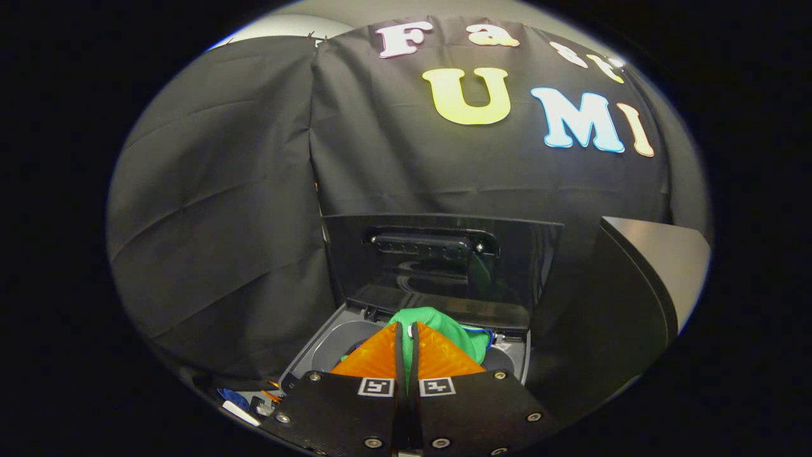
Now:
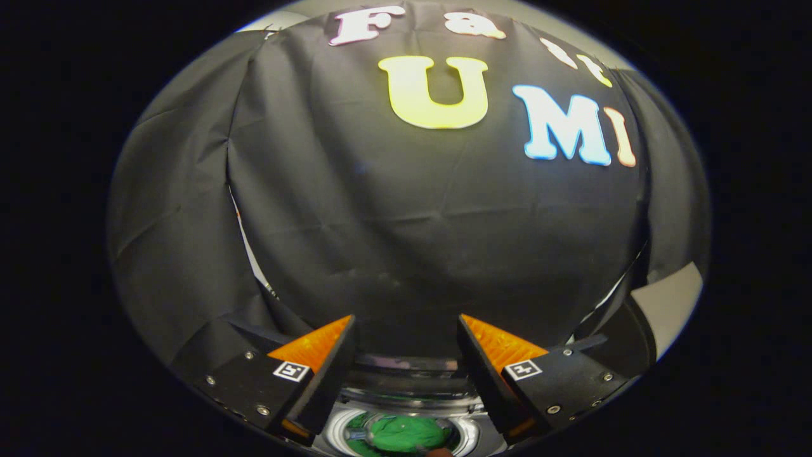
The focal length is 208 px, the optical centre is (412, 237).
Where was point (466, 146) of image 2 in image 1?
[495, 138]
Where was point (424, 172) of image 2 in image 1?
[463, 157]
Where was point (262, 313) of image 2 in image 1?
[322, 266]
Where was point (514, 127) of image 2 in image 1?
[534, 122]
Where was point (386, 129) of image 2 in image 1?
[433, 125]
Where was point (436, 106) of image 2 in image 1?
[470, 108]
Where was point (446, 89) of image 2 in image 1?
[476, 94]
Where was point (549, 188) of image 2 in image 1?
[567, 172]
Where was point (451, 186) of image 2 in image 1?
[484, 168]
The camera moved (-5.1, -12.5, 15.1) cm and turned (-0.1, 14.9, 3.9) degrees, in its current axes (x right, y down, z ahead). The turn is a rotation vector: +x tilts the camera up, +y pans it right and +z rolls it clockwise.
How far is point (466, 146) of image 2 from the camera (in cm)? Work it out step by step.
In image 1: (495, 138)
Lens distortion: too large to triangulate
Depth ≈ 50.7 cm
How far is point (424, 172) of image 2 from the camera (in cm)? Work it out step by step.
In image 1: (463, 157)
Lens distortion: too large to triangulate
Depth ≈ 52.8 cm
